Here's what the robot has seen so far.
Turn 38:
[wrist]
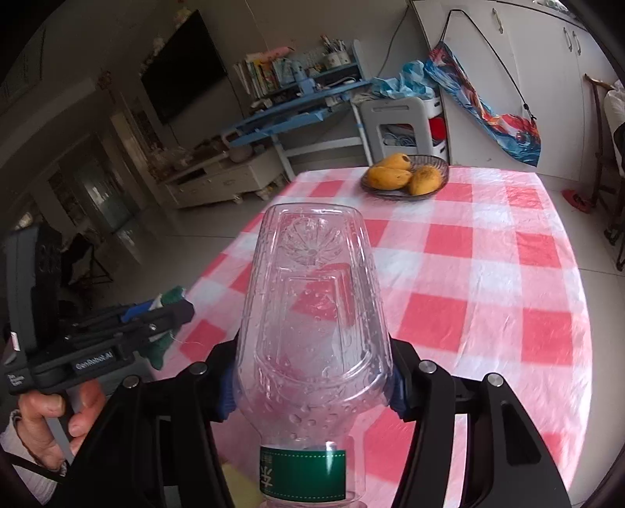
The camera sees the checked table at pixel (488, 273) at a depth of 19.0 centimeters.
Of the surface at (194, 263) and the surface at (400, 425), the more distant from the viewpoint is the surface at (194, 263).
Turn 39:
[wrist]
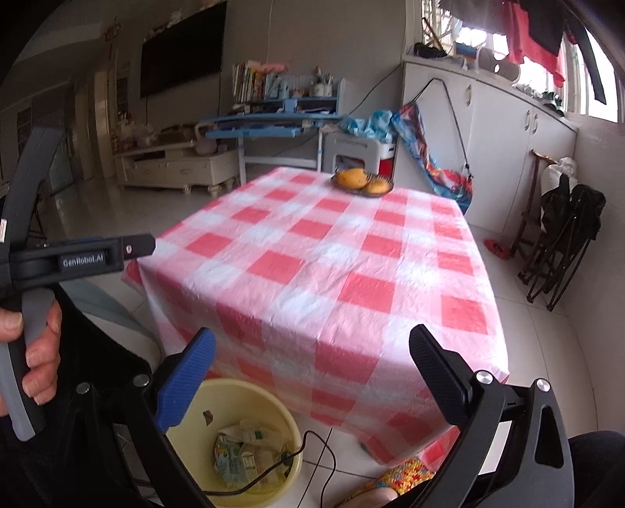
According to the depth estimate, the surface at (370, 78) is 114.3 centimeters from the camera.
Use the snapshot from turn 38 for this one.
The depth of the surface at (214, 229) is 160.6 centimeters.
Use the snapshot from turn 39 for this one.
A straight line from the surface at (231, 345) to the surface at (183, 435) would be 22.4 centimeters long.
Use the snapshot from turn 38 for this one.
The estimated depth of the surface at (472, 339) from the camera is 15.5 centimeters.
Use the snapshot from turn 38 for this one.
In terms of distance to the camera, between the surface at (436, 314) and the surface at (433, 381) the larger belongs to the surface at (436, 314).
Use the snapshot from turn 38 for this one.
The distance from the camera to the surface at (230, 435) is 15.9 centimeters.
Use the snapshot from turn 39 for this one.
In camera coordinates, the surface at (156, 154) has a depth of 168.8 centimeters.
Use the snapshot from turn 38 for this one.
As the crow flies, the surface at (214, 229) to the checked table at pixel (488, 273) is 168.1 centimeters.
